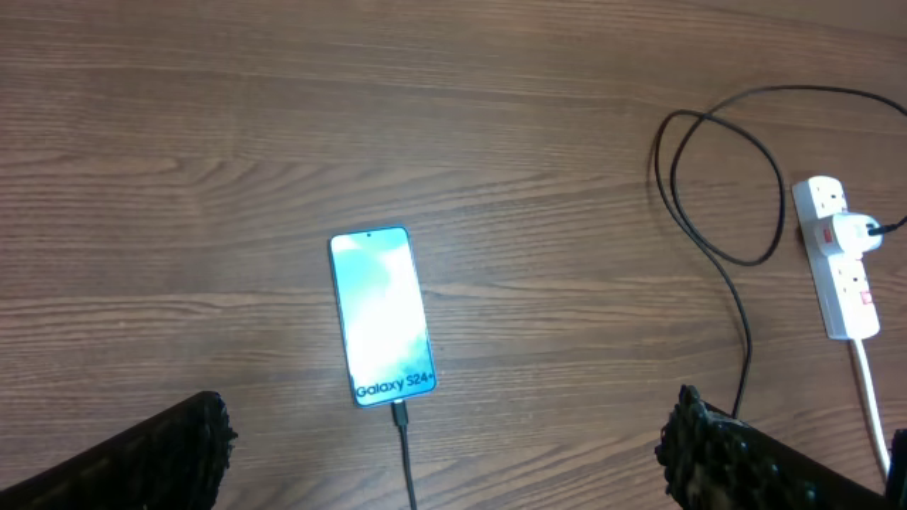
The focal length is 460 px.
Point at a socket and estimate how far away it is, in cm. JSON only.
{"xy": [836, 276], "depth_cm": 56.1}
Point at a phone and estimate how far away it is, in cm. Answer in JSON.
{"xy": [379, 315], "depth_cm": 42.2}
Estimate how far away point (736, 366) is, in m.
0.526
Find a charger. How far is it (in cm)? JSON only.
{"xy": [407, 454], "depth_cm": 41.0}
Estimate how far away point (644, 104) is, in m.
0.569
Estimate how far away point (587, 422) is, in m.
0.464
